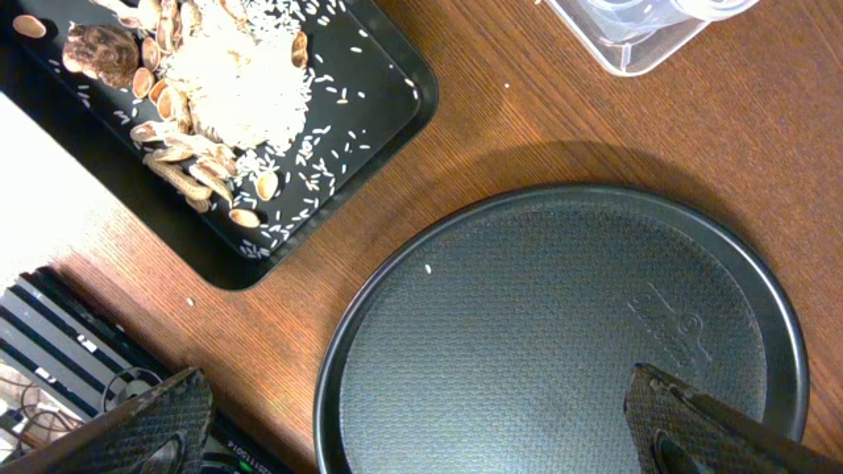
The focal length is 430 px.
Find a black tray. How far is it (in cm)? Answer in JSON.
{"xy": [572, 282], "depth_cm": 31.3}
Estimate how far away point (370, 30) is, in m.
0.274
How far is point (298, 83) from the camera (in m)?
0.279
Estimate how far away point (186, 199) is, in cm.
29.4
